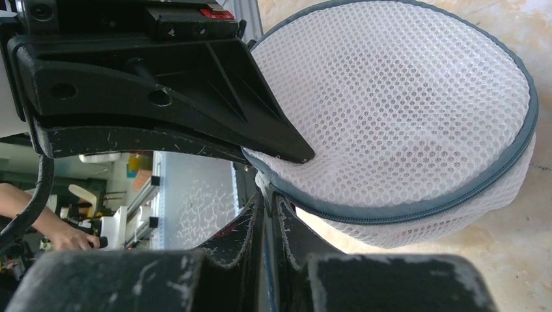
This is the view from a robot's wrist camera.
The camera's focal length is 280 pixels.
Question: Let me check the distance from the spot at pixel (536, 133) to the spot at pixel (53, 99).
1) 26.4cm
2) 15.1cm
Answer: 1

Question: Range to the spot at pixel (38, 109)?
1) 21.9cm
2) 2.1cm
3) 10.0cm
4) 4.6cm
Answer: 3

Question: So how far is the spot at pixel (363, 31) from the spot at pixel (212, 248)?
1) 11.4cm
2) 16.9cm
Answer: 2

Question: Distance from camera: which is greater, the spot at pixel (53, 99) or the spot at pixel (390, 156)?
1) the spot at pixel (390, 156)
2) the spot at pixel (53, 99)
Answer: 1

Question: Tell me the distance from the camera to the spot at pixel (138, 181).
1) 324.4cm
2) 193.1cm
Answer: 1

